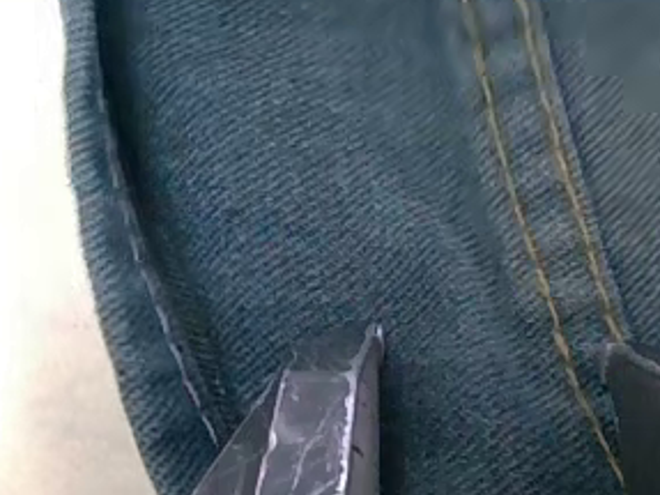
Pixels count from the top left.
Prompt: i need the depth for pixel column 65, row 399
A. 0.041m
B. 0.066m
C. 0.107m
D. 0.173m
Response: C. 0.107m

Prompt: What distance is there between pixel column 102, row 427 and pixel column 104, row 314 in meters?
Response: 0.013m

Prompt: Tell me the distance from the viewpoint to pixel column 444, row 493.
A. 0.091m
B. 0.058m
Response: A. 0.091m

